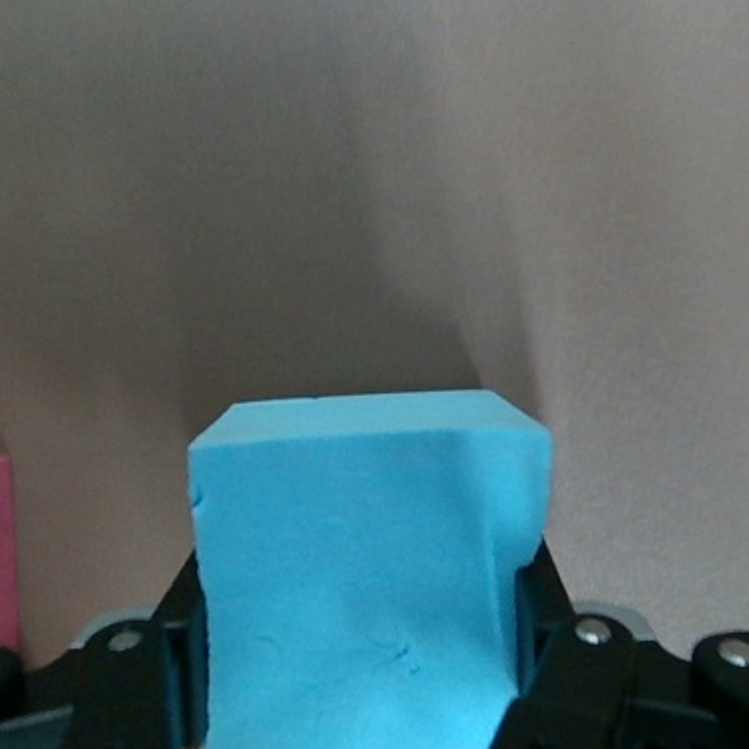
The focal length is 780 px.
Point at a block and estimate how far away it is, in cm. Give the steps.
Location: (370, 525)
Edge pixels: (201, 573), (513, 573)
Span in pixels = 513 - 201 = 312 px
True span: about 5.2 cm
Depth = focal length * true span / span in pixels = 780 * 5.2 / 312 = 13.0 cm
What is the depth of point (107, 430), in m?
0.196
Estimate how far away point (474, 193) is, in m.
0.204
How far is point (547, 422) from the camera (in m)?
0.197
